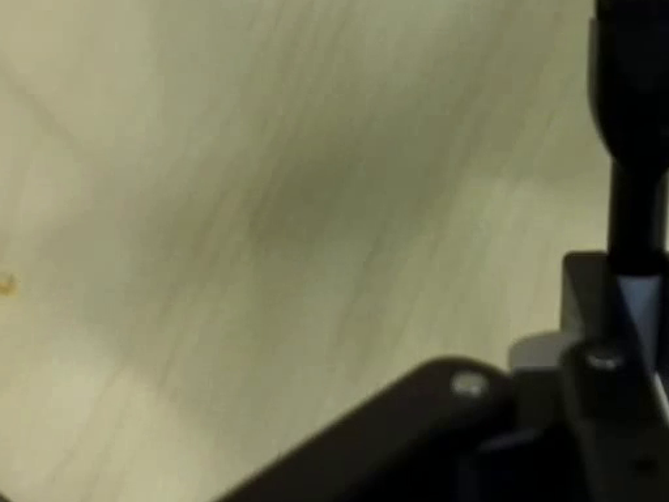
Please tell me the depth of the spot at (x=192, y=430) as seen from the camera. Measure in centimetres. 32.8
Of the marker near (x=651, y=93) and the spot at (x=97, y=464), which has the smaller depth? marker near (x=651, y=93)
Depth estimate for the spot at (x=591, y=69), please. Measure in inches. 6.2
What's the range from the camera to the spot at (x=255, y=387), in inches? 12.5
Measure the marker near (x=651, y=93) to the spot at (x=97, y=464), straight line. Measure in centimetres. 25.1
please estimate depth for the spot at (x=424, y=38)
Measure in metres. 0.276
